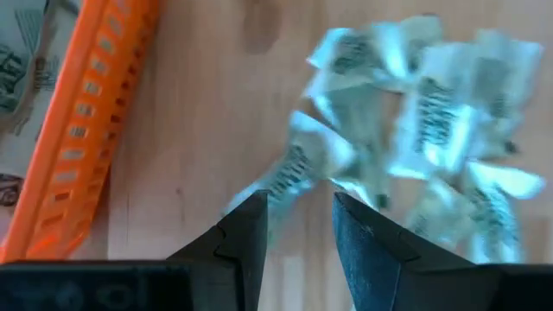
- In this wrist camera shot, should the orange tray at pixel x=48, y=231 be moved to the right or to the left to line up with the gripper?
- right
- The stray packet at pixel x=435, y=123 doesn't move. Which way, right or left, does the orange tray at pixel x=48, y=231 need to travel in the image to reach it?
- right
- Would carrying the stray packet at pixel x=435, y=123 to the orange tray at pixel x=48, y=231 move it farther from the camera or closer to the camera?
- closer
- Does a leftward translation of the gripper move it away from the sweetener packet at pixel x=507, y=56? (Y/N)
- Y
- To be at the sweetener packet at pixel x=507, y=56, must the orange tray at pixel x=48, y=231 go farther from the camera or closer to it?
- farther
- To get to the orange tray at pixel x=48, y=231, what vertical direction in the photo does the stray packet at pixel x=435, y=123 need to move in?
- down
